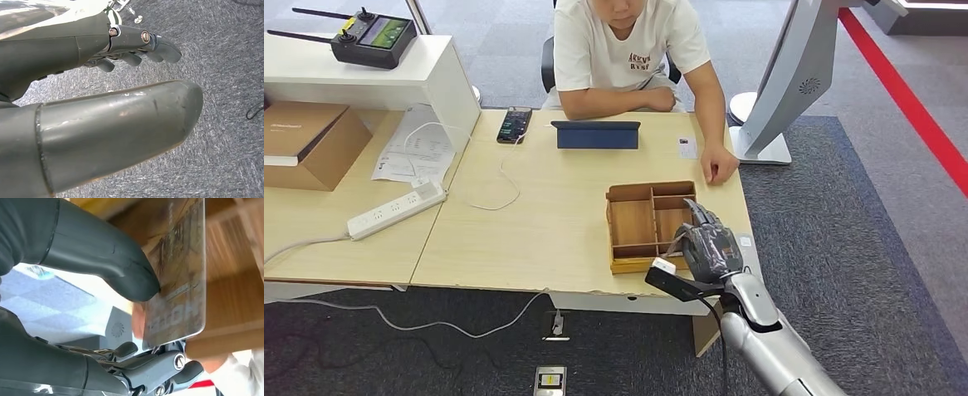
Is the surface at (x=100, y=339) nearer to the point the photo was taken from than the surface at (x=215, y=256)?

no

Can you tell how far the surface at (x=230, y=270) is from the camera, in millimetres? A rough figure will do. Digits only.

212

What distance is the surface at (x=258, y=383) from the camera at, in millimetres? A rough figure will do. Digits only.

693

Estimate how far the surface at (x=215, y=256) lies from the surface at (x=230, y=270) in the physical scene. Report lengths in millimetres. A rough figure will do. Digits only.

22

